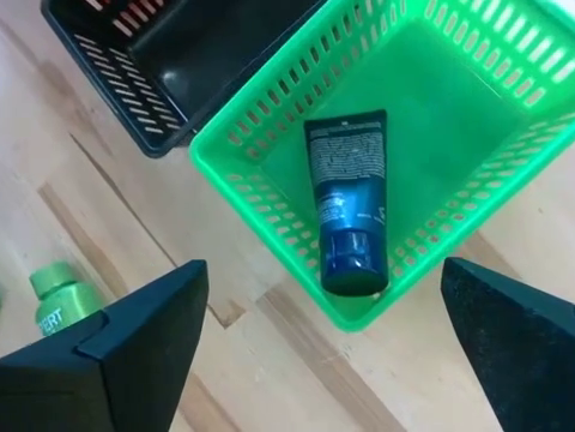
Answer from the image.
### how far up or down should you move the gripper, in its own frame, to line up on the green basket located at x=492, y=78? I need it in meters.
Up: 0.052 metres.

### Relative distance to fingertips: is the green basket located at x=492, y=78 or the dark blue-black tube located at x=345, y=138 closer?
The dark blue-black tube.

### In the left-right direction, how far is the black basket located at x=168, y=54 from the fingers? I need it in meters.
Left: 0.092 metres.

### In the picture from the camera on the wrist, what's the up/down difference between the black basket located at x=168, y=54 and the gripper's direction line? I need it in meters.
Up: 0.065 metres.

